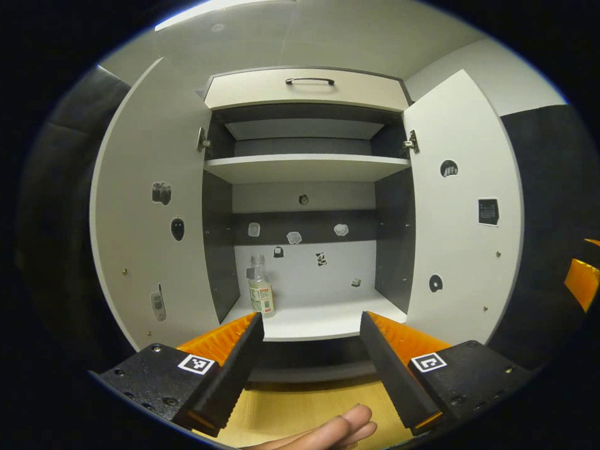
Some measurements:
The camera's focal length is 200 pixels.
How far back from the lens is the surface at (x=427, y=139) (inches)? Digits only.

12.3

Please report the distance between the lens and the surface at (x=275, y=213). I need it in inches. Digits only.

25.4

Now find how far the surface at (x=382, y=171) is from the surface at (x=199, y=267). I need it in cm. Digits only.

51.8

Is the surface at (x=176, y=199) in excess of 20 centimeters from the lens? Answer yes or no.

yes

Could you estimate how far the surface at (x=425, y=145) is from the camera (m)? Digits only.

0.321

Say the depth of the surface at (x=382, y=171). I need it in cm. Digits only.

49.5

